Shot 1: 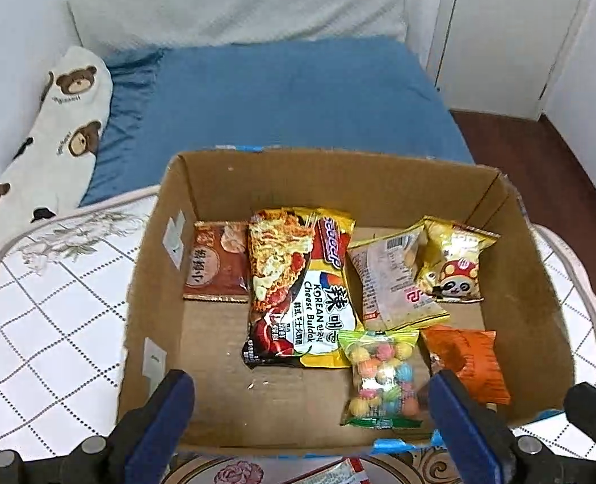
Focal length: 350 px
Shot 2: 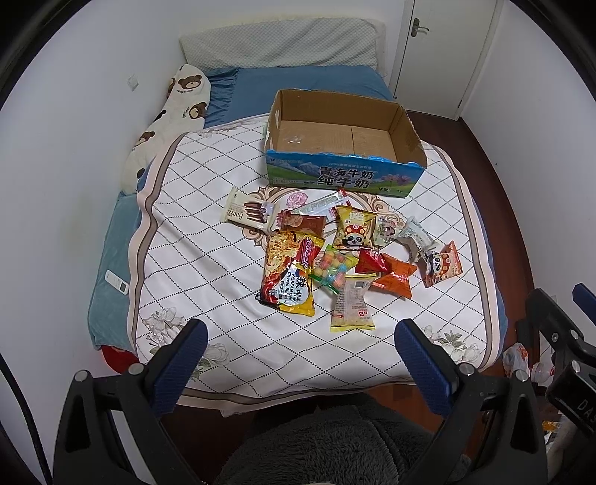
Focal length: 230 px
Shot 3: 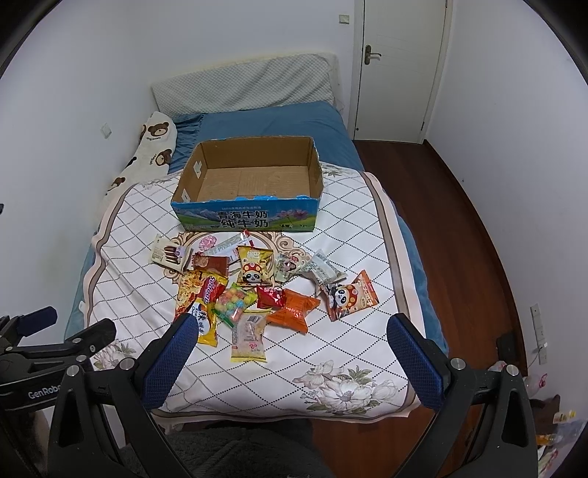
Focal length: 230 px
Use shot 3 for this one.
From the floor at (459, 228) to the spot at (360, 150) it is 1168 mm.
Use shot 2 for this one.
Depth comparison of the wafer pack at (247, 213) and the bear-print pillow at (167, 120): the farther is the bear-print pillow.
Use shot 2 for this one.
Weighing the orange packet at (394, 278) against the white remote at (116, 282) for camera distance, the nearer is the orange packet.
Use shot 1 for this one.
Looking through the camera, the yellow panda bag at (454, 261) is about 320 mm away.
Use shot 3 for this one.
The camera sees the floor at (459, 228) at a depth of 1504 mm.
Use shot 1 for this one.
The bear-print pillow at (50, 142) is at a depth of 937 mm.
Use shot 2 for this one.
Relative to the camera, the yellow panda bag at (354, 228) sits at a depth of 435 mm.
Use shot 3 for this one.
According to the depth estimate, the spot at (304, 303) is 468 mm from the camera.
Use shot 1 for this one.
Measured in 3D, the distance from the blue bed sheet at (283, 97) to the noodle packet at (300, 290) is 961 mm.
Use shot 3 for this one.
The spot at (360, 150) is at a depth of 1974 mm.
